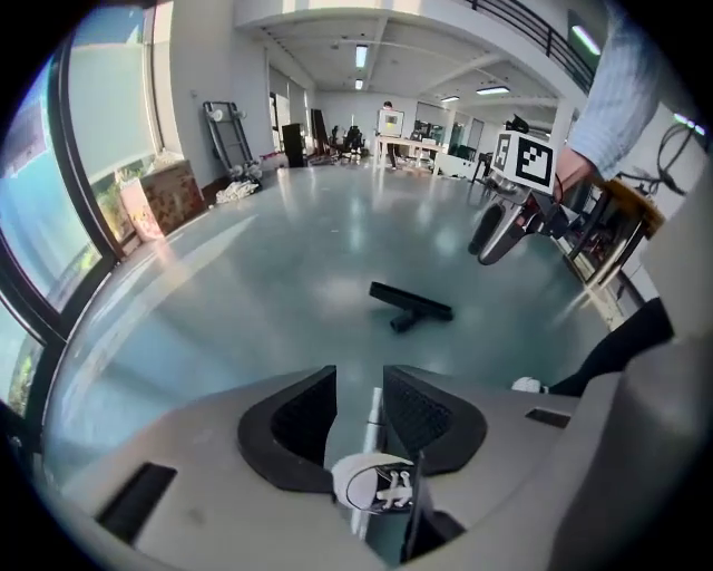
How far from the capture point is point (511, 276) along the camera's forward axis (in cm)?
66.0

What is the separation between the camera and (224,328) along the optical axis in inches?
16.67

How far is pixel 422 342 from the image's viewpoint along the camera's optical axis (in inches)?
17.04

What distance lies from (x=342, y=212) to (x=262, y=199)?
79.5 cm

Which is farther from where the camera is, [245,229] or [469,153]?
[469,153]

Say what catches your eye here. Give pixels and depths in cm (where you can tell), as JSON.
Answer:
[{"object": "white shoe", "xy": [377, 486]}, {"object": "wand", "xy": [372, 414], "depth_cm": 28.9}]

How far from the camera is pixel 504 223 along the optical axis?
0.594ft

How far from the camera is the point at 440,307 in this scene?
0.482 metres

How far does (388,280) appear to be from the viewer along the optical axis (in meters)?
0.596

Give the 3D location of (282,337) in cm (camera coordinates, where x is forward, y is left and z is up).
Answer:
(42.5, 21.7, -14.5)

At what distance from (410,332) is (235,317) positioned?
0.533 m

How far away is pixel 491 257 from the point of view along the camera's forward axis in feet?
0.659

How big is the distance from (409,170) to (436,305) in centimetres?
289.4

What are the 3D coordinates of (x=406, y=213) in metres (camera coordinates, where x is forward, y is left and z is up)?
(1.048, -0.289, 0.466)

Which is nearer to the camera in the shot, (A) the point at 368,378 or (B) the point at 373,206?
(A) the point at 368,378

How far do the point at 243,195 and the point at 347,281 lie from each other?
1499mm

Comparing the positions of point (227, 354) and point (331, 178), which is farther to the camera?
point (331, 178)

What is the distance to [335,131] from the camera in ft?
16.318
